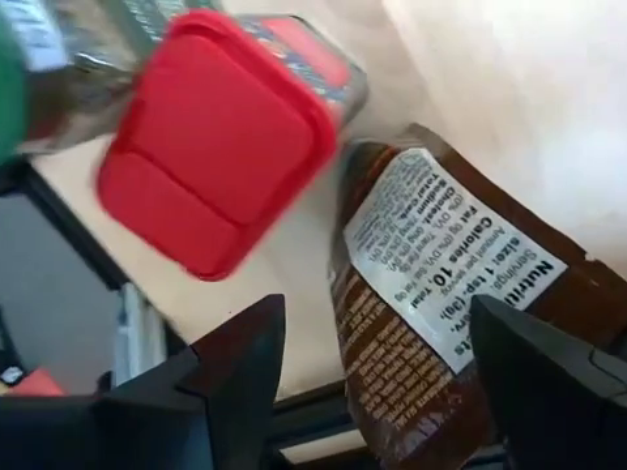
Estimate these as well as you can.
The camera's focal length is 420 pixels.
does the tool need to go right to center on the red container at (226, 141)
Answer yes or no.
=> No.
From the jaws, how far left or right is the brown packet?
=> Maybe 12 millimetres to the right.
How far does the hand have to reach forward to get level with the red container at (226, 141)?
=> Approx. 11 millimetres.
Estimate how far from the lens the brown packet is.
=> Its depth is about 118 millimetres.
Identify whether the end effector should move up or down in the wrist image to point at the red container at (226, 141).
=> It has to go up to point at the red container at (226, 141).
